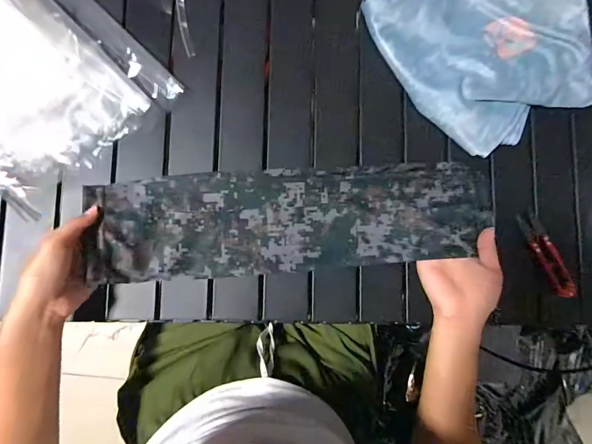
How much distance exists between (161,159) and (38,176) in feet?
0.43

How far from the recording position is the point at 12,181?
365mm

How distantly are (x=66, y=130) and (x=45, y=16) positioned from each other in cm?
13.4

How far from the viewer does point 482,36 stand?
17.40 inches

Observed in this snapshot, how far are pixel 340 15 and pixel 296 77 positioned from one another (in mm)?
102

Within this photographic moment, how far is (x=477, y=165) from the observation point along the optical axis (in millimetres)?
436

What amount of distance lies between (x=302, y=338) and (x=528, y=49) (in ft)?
1.54

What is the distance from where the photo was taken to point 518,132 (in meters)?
0.45

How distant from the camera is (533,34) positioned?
44.8 cm

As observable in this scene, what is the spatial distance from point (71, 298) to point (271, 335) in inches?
9.45

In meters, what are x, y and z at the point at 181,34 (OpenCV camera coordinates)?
(-0.142, -0.232, 0.415)

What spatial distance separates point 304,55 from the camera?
0.43m

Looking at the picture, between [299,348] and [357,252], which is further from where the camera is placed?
[299,348]

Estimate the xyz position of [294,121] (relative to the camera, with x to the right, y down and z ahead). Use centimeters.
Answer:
(-0.3, -12.5, 42.3)

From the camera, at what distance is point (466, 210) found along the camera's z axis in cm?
41.7

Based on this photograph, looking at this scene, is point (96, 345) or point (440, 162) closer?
point (440, 162)

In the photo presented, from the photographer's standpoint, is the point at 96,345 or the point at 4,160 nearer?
the point at 4,160

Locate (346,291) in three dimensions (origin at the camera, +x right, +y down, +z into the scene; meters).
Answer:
(0.060, 0.083, 0.409)

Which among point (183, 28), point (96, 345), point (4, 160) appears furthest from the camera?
point (96, 345)

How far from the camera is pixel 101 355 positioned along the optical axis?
2.487 ft

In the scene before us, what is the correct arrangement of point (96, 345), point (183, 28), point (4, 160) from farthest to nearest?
point (96, 345) → point (183, 28) → point (4, 160)

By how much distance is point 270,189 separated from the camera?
0.40 metres

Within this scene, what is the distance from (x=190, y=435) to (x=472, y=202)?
404mm
